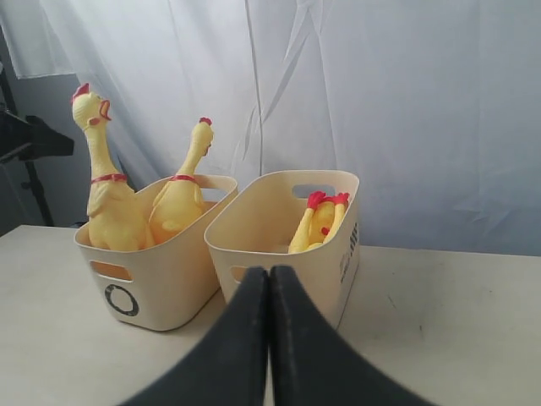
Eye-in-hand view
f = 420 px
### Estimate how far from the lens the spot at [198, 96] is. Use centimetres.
Roughly 84.4 centimetres

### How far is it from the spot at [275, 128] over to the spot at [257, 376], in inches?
Roughly 29.7 inches

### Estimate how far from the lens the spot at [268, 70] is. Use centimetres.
Roughly 75.8 centimetres

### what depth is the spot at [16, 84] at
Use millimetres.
Roughly 1089 millimetres

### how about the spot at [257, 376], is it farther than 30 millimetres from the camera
Yes

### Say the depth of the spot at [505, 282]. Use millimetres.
Roughly 573 millimetres

